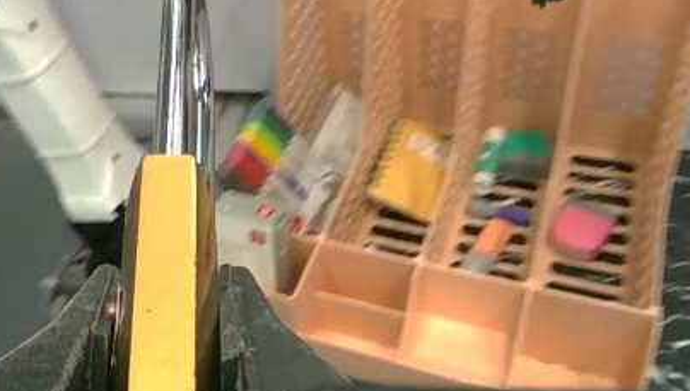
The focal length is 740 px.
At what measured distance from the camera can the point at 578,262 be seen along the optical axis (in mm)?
682

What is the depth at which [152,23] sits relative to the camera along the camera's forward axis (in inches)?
32.59

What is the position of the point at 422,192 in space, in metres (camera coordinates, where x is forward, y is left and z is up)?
(0.717, -0.069, 0.003)

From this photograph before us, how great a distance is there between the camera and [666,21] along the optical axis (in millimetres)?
663

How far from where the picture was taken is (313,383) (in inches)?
3.35

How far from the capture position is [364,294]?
24.11 inches

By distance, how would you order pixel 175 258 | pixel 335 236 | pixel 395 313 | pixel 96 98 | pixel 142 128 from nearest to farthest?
pixel 175 258 < pixel 96 98 < pixel 395 313 < pixel 335 236 < pixel 142 128

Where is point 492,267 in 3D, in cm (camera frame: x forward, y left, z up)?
(67.9, -12.4, -6.3)

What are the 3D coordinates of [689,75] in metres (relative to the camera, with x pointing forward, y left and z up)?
(0.619, -0.258, 0.092)

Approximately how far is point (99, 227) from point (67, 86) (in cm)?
11.9

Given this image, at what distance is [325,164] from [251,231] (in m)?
0.171

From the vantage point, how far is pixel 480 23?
671 millimetres

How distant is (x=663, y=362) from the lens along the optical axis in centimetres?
62.0

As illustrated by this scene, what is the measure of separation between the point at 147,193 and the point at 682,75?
24.98 inches

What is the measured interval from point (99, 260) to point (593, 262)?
42.1 centimetres

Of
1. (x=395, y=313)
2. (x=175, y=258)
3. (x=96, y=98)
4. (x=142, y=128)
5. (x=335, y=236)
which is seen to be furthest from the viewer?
(x=142, y=128)

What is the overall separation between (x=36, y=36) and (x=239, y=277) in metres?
0.396

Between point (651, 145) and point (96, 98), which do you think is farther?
point (651, 145)

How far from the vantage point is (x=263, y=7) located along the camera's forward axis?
789mm

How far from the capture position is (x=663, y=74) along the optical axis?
69.7cm

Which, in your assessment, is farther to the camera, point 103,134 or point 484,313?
point 484,313

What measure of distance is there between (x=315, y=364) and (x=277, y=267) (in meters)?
0.496

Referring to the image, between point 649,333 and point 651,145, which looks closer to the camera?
point 649,333
